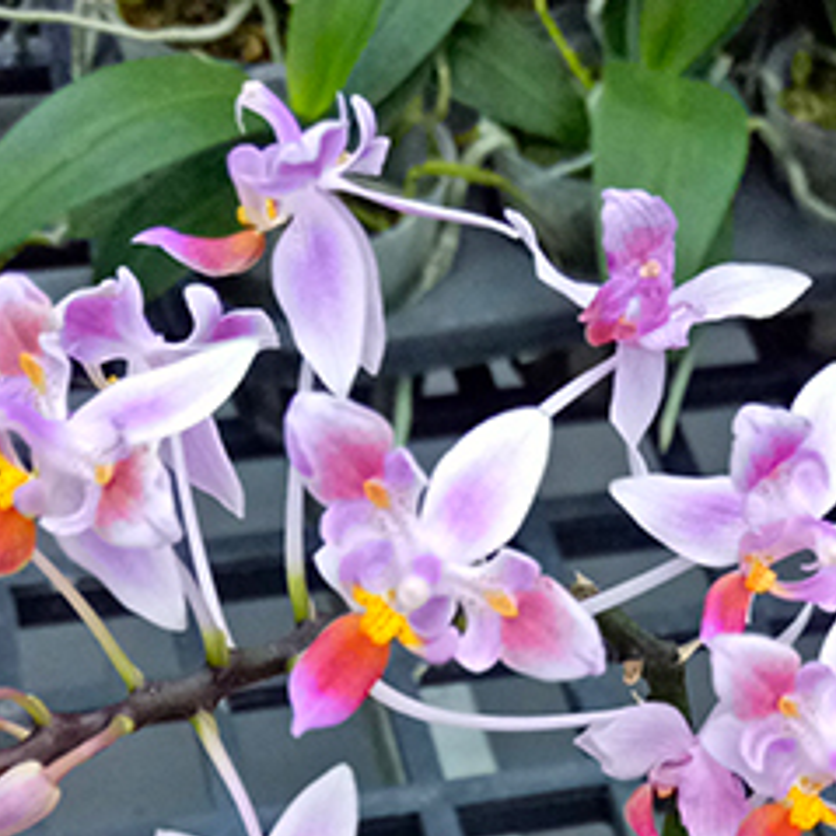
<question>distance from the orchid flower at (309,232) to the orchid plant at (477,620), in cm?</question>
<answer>6.2</answer>
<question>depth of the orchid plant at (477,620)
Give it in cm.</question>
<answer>33.9</answer>
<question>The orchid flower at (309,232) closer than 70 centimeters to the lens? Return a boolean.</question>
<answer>true</answer>
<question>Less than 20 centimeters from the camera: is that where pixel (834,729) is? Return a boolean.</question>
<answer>false</answer>
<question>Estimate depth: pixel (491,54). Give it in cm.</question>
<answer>64.7</answer>
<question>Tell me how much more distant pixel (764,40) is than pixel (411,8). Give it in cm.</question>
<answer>11.4</answer>
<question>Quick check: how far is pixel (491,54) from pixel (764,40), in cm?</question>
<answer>10.5</answer>
